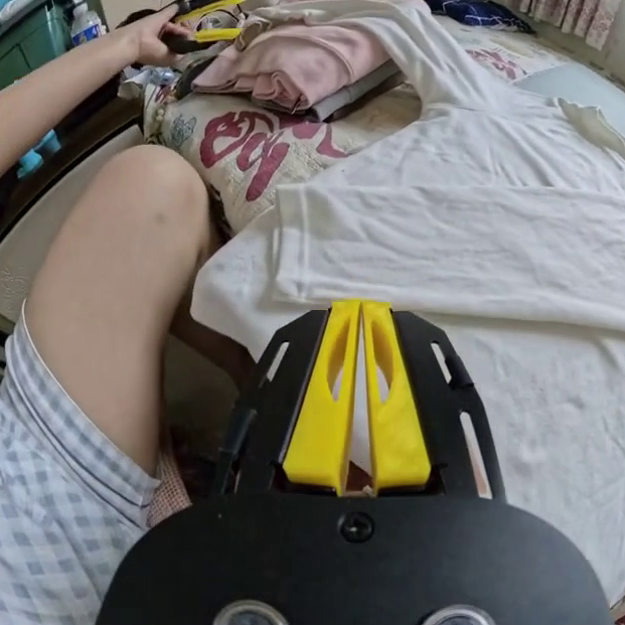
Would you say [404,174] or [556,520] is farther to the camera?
[404,174]

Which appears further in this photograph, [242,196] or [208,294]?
[242,196]

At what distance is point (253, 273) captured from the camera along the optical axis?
1.197 ft

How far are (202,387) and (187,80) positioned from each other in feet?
3.50

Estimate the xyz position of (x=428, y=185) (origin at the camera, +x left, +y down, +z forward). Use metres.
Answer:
(-0.174, -0.197, 0.387)

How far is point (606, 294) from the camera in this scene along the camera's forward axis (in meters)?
0.28

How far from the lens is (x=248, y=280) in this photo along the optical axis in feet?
1.19

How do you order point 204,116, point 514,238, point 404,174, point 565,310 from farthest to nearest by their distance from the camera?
point 204,116 > point 404,174 > point 514,238 > point 565,310

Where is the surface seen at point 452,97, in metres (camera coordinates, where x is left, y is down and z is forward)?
(-0.290, -0.479, 0.467)

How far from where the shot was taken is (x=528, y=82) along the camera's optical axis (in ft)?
1.98

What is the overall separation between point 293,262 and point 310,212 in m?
0.08

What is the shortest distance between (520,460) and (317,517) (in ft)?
1.06

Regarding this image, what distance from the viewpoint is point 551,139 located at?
435 millimetres

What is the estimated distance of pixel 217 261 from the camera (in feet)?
1.28

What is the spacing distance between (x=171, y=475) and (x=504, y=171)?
2.844ft

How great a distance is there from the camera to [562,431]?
23.8cm

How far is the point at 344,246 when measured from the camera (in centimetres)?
36.0

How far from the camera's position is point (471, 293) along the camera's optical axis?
0.32m

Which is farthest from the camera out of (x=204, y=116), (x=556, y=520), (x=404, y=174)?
(x=204, y=116)

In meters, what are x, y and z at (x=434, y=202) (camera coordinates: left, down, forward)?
(-0.176, -0.163, 0.373)

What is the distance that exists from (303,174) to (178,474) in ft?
2.04

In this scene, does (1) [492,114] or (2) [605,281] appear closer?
(2) [605,281]

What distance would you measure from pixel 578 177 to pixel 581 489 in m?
0.59
